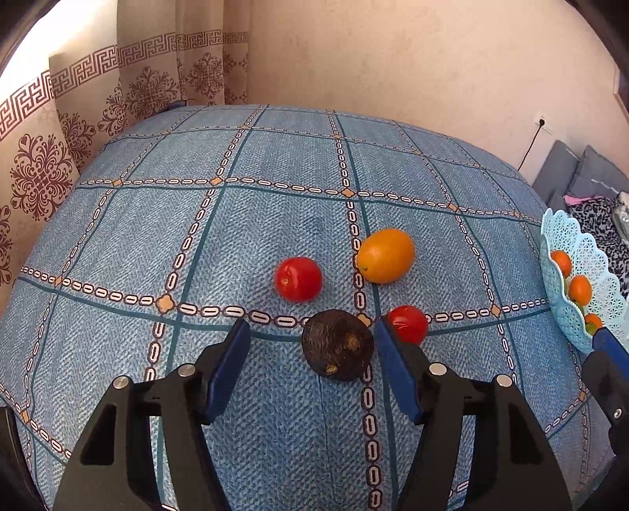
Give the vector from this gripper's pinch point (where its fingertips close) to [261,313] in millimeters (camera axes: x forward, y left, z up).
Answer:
(10, 30, 3)

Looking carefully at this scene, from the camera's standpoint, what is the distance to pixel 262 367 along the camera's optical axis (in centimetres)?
12.2

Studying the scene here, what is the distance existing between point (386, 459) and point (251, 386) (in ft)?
0.284

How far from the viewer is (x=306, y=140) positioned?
0.281m

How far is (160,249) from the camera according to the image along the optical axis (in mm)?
158

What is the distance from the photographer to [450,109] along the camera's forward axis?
2.702 feet

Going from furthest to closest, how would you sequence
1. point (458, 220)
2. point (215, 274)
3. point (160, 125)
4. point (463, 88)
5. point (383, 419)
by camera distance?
point (463, 88) → point (160, 125) → point (458, 220) → point (215, 274) → point (383, 419)

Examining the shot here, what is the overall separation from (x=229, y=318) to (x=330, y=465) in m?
0.101

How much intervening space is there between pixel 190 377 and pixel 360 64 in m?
1.099

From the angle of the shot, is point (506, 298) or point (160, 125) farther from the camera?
point (160, 125)

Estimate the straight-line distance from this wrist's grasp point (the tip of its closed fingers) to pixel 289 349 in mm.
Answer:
21

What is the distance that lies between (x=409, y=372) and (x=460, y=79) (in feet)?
3.997

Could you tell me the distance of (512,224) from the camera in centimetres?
23.4

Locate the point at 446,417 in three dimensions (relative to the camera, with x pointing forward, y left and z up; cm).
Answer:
(5.1, -3.9, -4.6)

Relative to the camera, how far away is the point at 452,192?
0.254m

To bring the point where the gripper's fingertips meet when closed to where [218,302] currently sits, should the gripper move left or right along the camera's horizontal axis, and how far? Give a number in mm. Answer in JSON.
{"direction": "left", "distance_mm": 57}

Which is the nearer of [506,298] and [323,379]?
[323,379]

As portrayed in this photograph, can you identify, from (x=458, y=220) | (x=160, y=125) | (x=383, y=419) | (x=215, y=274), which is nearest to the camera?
(x=383, y=419)

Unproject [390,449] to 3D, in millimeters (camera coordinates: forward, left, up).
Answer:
(99, -43, -105)

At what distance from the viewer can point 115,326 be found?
0.379 feet

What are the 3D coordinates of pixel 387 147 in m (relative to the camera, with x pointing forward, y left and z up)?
(0.310, -0.109, 0.161)

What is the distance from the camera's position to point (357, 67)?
0.749 meters

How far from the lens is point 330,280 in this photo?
164mm

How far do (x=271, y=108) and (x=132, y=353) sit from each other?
42.7 centimetres

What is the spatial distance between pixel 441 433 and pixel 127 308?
0.178m

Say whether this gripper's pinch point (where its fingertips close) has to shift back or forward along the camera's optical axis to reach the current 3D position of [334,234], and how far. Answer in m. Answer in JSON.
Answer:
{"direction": "forward", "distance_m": 0.061}

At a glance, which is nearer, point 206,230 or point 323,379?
point 323,379
